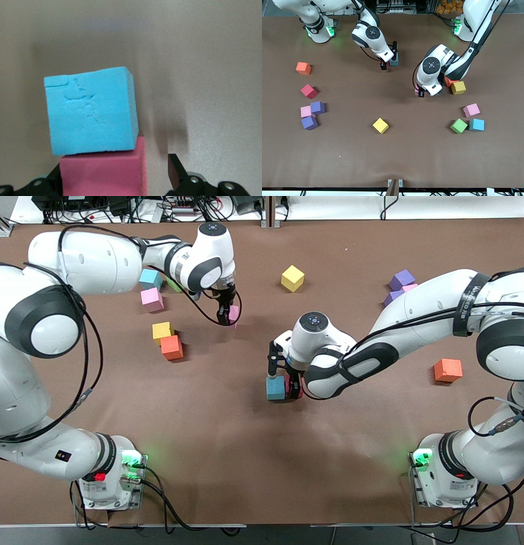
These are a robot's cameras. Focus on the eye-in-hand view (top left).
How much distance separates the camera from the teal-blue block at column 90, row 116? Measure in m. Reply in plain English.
Seen from the camera, the teal-blue block at column 90, row 116 lies at a depth of 0.112 m.
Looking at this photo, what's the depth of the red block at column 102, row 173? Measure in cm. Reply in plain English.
Along the camera's viewing axis, the red block at column 102, row 173 is 10.8 cm out.
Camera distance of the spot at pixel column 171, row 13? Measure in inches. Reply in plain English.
The camera sees the spot at pixel column 171, row 13 at a depth of 6.3 in.
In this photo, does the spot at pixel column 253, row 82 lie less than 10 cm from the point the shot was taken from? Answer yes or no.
no
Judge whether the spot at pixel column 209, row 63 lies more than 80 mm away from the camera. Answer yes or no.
yes
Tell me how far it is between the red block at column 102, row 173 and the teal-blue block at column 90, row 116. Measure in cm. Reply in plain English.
Taking depth into account, the red block at column 102, row 173 and the teal-blue block at column 90, row 116 are 4.0 cm apart.
